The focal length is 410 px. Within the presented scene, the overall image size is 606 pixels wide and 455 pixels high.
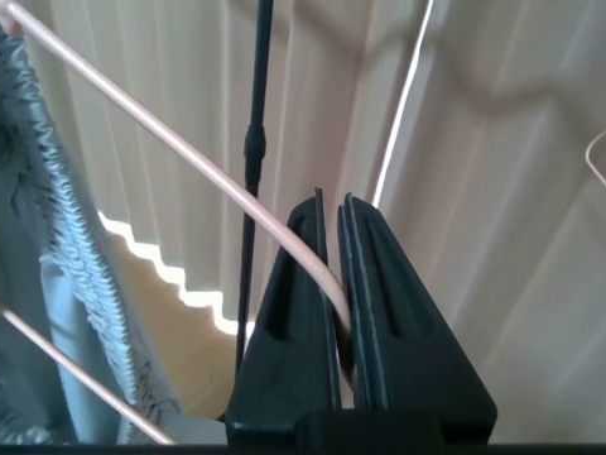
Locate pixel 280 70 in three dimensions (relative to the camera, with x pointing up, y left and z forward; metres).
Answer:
(0.276, 0.038, 0.710)

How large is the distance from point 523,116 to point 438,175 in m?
0.147

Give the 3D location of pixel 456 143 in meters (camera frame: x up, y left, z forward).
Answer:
(0.123, -0.225, 0.589)

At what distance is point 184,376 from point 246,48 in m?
0.952

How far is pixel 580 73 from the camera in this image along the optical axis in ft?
1.507

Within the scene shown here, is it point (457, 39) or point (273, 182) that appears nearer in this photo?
point (457, 39)

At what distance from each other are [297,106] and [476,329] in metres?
0.519

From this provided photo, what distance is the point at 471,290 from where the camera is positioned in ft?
2.275

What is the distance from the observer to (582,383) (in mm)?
652

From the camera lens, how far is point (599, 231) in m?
0.530

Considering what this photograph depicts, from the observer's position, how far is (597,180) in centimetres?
50.2

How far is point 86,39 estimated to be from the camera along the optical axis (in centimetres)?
98.3

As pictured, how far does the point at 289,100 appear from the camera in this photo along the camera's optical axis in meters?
0.731

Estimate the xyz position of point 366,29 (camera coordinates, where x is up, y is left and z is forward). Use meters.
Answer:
(0.281, -0.091, 0.573)

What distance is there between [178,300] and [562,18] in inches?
51.77

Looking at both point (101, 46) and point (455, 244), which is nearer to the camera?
point (455, 244)

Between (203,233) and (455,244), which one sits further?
(203,233)

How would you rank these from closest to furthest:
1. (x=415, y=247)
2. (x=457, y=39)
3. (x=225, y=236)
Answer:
1. (x=457, y=39)
2. (x=415, y=247)
3. (x=225, y=236)

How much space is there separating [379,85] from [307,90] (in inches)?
6.14

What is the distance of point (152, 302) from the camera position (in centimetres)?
141.9

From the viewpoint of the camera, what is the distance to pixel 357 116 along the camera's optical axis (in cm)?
64.5

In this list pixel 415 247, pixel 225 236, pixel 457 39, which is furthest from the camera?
pixel 225 236

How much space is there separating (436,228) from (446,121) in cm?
18.0
